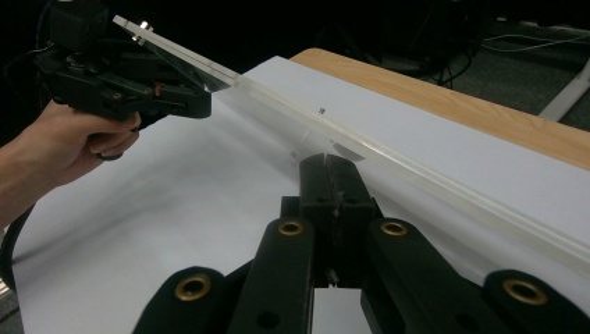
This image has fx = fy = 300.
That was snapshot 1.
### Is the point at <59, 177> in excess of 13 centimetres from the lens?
yes

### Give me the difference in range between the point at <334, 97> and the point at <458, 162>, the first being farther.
13.0 centimetres

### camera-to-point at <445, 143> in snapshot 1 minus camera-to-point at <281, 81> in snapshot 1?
-16.6 centimetres

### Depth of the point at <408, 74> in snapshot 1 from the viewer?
156.1 centimetres

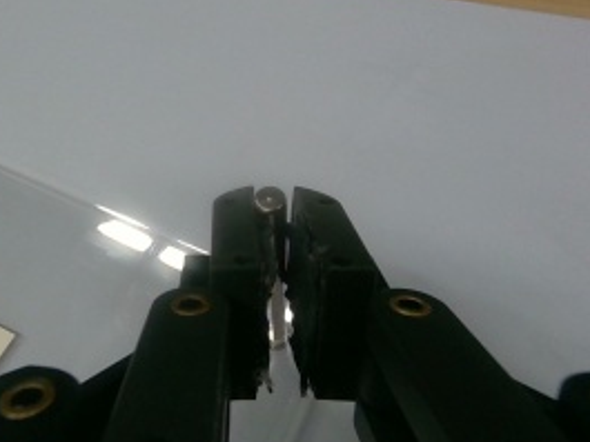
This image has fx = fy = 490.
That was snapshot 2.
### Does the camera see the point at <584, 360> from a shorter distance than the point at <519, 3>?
yes

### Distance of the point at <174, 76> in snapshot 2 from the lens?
21.8 centimetres

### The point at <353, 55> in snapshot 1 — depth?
153.8 centimetres

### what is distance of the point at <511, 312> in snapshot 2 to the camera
15.1 centimetres

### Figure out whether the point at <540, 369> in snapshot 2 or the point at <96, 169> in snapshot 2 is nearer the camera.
the point at <540, 369> in snapshot 2

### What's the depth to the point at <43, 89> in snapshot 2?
21.7 centimetres

